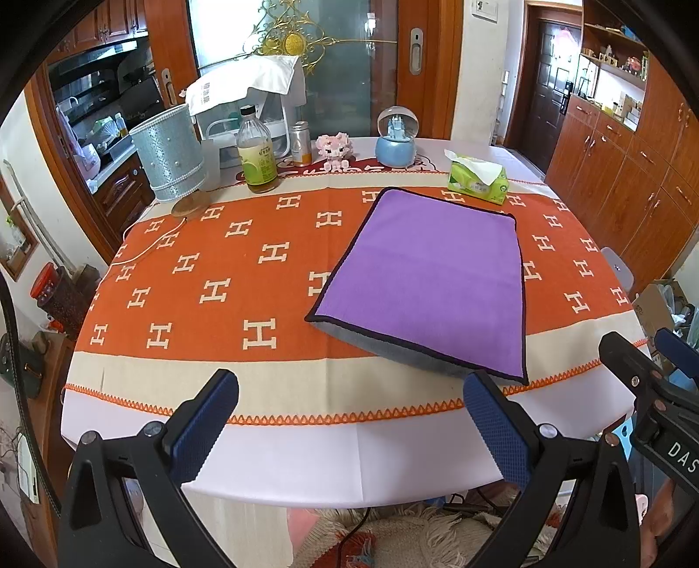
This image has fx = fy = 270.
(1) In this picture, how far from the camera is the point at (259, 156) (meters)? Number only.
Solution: 0.472
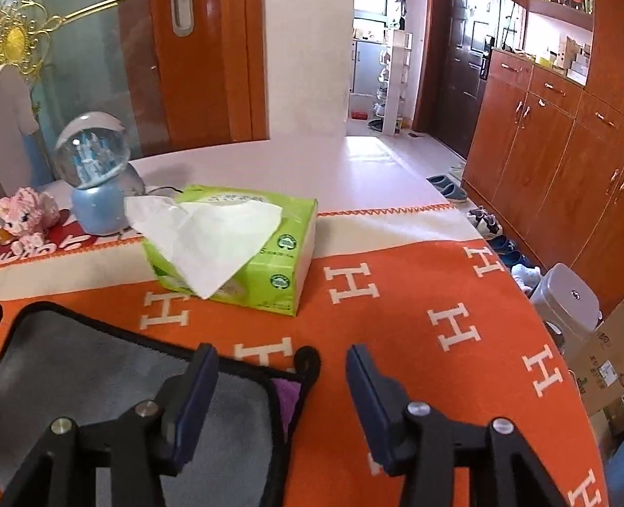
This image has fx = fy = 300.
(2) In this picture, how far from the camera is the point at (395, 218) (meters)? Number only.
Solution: 0.365
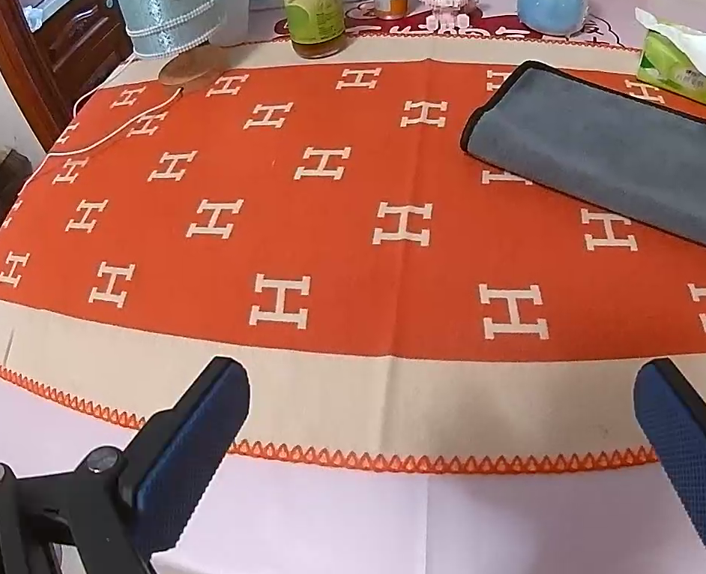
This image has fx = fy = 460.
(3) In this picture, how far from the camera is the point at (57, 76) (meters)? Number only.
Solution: 1.170
